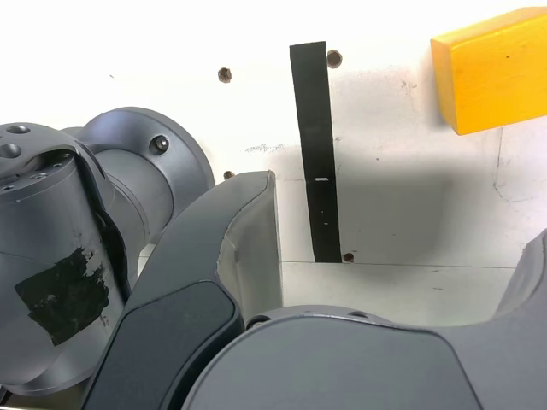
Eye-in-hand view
### With the gripper camera view in mind, would the narrow black strip be wider than 3 cm?
No.

### Relative to the yellow cube at (492, 68), is the narrow black strip on the left or the right in the image?
Left.

### The narrow black strip is the target. Does the yellow cube at (492, 68) need to go farther from the camera or closer to it to reach it? Answer with one word.
Farther.

### For moving the narrow black strip to the yellow cube at (492, 68), state the direction in the image: up or down.
Up.

